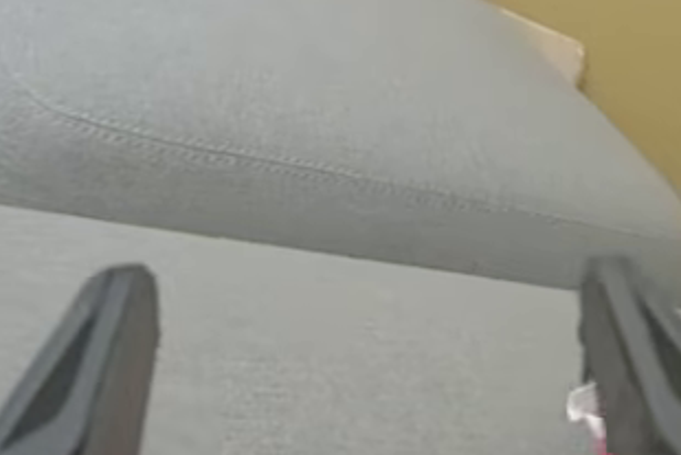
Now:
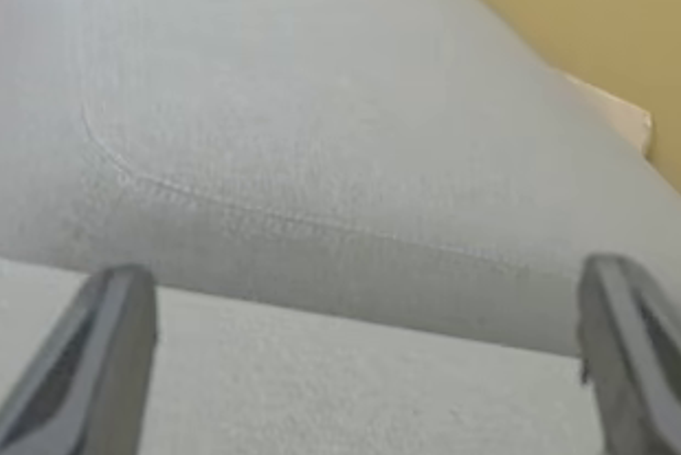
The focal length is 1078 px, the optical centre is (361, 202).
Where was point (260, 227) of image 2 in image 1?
[181, 158]
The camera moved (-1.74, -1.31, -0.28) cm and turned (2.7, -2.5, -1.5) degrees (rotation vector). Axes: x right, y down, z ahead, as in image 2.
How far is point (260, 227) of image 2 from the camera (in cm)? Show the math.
Match in image 1: (181, 158)
Lens distortion: small
Corrected for the turn = (181, 158) rotated by (-2.7, 2.5, 1.5) degrees = (230, 205)
Parallax in x = 230 - 260 = -30 px
Pixels from centre = 230 - 361 = -131 px
Depth = (focal length * move right - pixels from centre * move ahead) / parallax = (1078 * (-1.74) - (-131) * (-0.28)) / (-30) = (-1875.72 - 36.68) / (-30) = -1912.4 / (-30) = 63.7 cm
